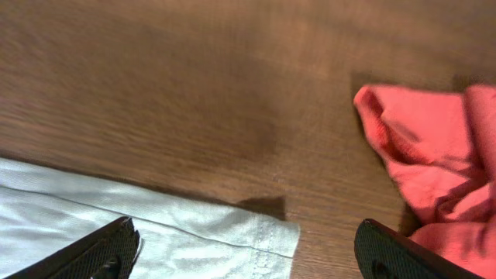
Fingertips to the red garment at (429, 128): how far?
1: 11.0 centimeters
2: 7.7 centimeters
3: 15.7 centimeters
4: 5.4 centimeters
3
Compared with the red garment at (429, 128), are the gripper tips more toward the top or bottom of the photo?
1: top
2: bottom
2
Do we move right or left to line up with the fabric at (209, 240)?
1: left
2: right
1
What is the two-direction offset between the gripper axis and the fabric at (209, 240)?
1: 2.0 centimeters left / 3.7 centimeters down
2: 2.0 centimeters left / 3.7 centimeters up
1
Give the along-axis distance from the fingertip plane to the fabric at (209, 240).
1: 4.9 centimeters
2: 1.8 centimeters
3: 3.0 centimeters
3
